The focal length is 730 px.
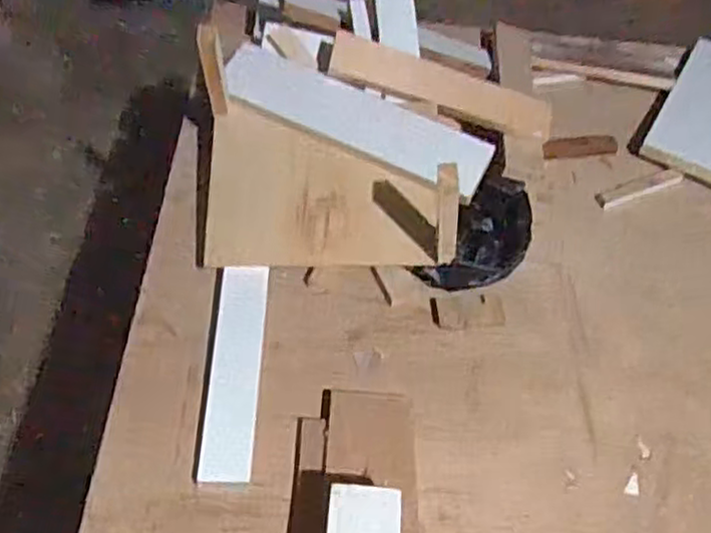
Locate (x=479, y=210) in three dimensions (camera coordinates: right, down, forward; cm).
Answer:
(14.1, -6.3, 82.1)

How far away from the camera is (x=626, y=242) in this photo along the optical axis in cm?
88.8

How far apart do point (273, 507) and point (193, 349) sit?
0.19 m

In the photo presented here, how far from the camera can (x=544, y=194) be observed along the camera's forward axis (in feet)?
2.96

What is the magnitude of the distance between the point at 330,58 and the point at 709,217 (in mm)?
517

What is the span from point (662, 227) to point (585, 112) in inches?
8.03

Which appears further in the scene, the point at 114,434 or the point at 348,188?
the point at 348,188

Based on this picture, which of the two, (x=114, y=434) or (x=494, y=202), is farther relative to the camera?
(x=494, y=202)

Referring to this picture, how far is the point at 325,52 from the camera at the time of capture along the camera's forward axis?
0.89 meters

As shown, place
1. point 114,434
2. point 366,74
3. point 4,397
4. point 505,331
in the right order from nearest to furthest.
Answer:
point 4,397
point 114,434
point 505,331
point 366,74

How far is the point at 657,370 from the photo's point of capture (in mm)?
786

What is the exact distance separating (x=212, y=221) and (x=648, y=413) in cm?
50.1

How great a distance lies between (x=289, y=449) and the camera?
693mm

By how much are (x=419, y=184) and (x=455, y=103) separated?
0.13 meters

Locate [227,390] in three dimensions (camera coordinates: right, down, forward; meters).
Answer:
(-0.123, 0.119, 0.709)

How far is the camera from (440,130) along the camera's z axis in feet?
2.78

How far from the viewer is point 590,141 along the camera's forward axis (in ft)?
3.11

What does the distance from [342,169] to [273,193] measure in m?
0.08

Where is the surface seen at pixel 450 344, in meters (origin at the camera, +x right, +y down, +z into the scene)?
(0.100, 0.082, 0.764)

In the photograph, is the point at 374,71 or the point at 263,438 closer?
the point at 263,438

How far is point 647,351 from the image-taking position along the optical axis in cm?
80.2

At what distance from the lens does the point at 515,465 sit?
691 millimetres

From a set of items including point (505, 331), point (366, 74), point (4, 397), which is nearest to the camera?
point (4, 397)
